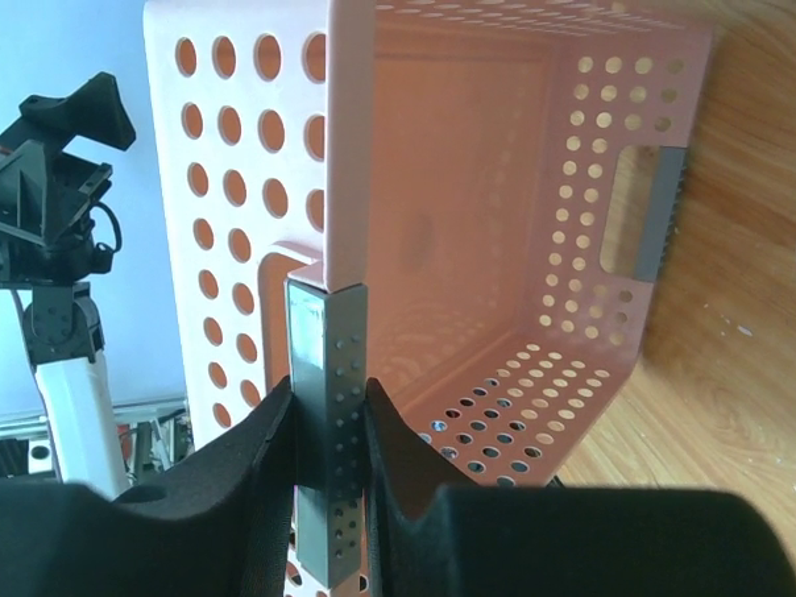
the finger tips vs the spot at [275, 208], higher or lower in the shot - lower
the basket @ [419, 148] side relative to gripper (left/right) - right
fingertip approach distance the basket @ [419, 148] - 13.7 centimeters
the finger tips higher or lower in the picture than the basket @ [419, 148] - lower
